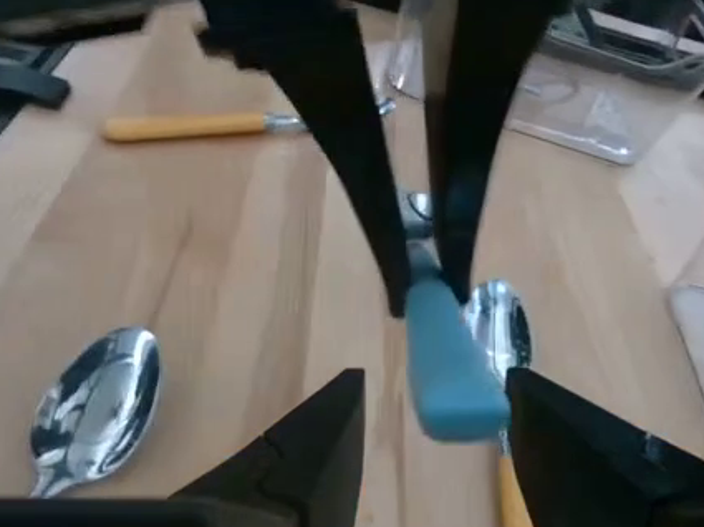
teleop here, will the spoon at <98, 406> fit between the pads at 5 cm open? -> yes
Report the depth value at the spoon at <98, 406>. Give it in cm. -> 19.7
